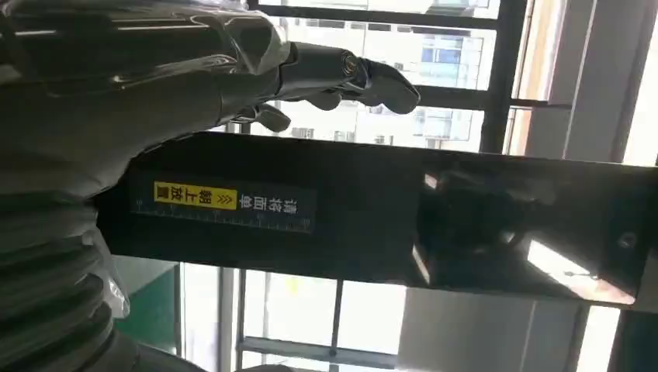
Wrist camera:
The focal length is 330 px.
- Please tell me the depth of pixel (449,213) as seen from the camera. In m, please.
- Depth: 0.327 m.
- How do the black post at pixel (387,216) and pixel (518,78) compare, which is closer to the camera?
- I'd say the black post at pixel (387,216).
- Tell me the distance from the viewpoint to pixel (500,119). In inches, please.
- That's 67.6 in.
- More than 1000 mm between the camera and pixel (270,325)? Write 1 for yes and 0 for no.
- 1
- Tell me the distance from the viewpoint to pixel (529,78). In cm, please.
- Depth: 167.7 cm.
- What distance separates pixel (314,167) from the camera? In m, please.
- That's 0.334 m.
